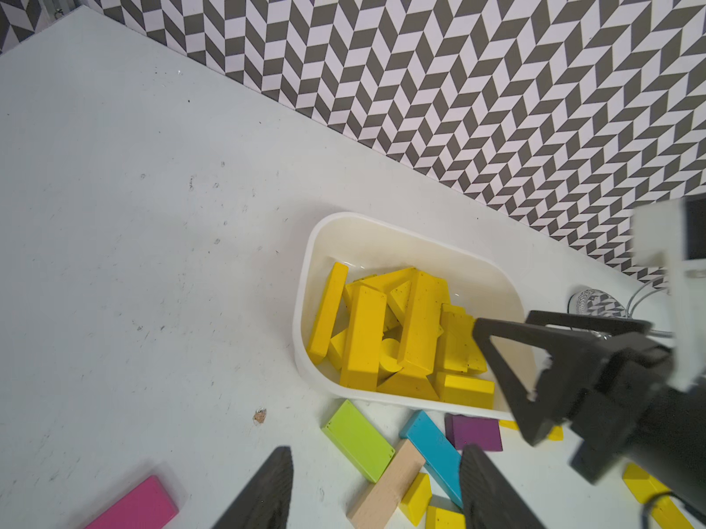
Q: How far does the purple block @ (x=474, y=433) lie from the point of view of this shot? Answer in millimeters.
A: 290 millimeters.
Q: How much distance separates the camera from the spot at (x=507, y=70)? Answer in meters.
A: 0.383 meters.
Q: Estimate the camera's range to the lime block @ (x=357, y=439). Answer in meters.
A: 0.247 meters.
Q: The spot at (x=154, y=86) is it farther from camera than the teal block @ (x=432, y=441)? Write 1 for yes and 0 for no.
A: 1
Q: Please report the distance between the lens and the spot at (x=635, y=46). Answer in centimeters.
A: 34.6 centimeters.
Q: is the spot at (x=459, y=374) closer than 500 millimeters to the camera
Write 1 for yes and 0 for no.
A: 1
